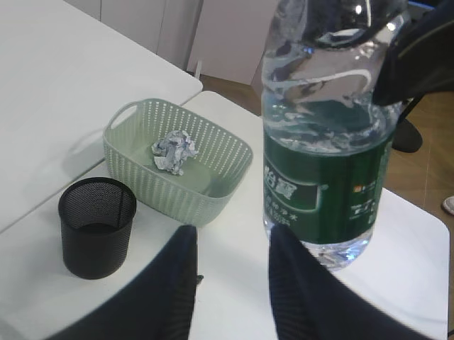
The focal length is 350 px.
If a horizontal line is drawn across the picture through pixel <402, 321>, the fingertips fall above it.
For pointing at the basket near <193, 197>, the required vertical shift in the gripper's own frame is down.
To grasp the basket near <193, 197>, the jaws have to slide left.
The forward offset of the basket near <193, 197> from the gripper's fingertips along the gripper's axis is 32 cm.
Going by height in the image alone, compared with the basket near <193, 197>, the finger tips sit lower.
